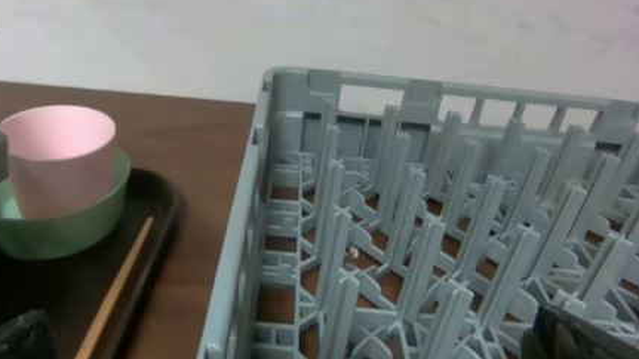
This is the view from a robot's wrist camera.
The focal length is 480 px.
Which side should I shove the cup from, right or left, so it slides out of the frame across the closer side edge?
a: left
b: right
b
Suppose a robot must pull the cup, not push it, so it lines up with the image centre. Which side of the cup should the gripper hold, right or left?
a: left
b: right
b
